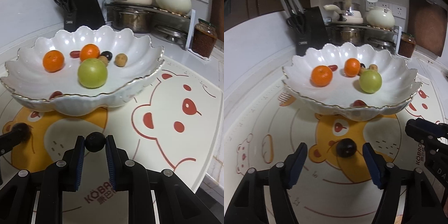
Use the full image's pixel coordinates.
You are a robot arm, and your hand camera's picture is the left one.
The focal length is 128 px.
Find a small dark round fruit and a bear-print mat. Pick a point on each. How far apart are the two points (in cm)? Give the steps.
Small dark round fruit: pixel (95, 141), depth ~ 11.6 cm
Bear-print mat: pixel (185, 139), depth ~ 14.1 cm
Gap in the image plane ~ 12.9 cm
Depth gap = 14.1 - 11.6 = 2.5 cm
Straight-line distance = sqrt(gap in the image plane**2 + depth gap**2) = sqrt(12.9**2 + 2.5**2) = 13.1 cm
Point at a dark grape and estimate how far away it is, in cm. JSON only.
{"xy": [107, 54], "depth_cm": 25.4}
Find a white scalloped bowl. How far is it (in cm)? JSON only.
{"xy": [31, 79], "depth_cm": 22.5}
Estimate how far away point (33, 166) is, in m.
0.133
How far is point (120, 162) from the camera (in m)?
0.079
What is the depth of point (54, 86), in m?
0.222
